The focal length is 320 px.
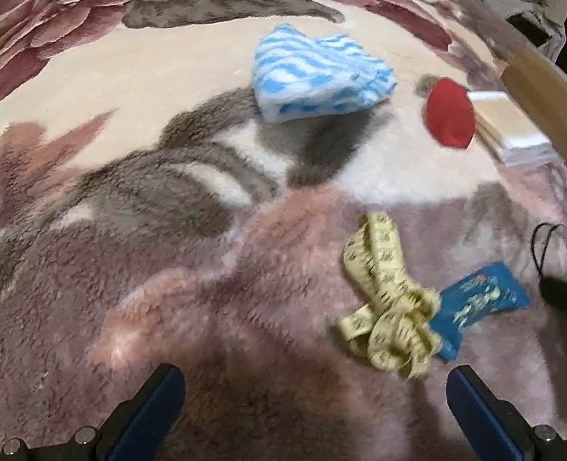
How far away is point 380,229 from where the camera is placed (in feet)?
0.468

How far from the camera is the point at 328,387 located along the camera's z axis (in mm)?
120

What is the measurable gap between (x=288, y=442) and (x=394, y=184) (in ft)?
0.485

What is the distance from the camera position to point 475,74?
0.939 feet

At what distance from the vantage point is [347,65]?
15.2cm

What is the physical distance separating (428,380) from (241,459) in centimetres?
9.1

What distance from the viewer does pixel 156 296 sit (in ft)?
0.424

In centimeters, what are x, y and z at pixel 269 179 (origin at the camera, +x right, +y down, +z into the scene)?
(-0.7, -2.6, 16.2)

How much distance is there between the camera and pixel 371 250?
0.142 meters

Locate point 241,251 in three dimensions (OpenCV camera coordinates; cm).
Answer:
(-1.9, 0.9, 14.5)

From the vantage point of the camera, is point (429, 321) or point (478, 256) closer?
point (429, 321)

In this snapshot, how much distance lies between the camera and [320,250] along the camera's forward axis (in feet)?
0.498

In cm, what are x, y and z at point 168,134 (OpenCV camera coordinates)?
(-6.5, -5.6, 16.7)

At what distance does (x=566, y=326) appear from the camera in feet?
0.447

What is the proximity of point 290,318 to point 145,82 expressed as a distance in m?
0.213

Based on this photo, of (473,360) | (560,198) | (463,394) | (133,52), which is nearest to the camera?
(463,394)

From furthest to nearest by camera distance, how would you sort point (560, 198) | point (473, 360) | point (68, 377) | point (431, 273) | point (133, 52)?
point (133, 52), point (560, 198), point (431, 273), point (473, 360), point (68, 377)

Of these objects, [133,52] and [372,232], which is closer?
[372,232]

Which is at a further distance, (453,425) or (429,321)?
(429,321)

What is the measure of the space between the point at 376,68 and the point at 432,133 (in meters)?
0.064

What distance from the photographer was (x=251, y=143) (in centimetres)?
16.9

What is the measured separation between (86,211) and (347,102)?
0.136 meters

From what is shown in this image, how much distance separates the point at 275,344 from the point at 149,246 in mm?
73
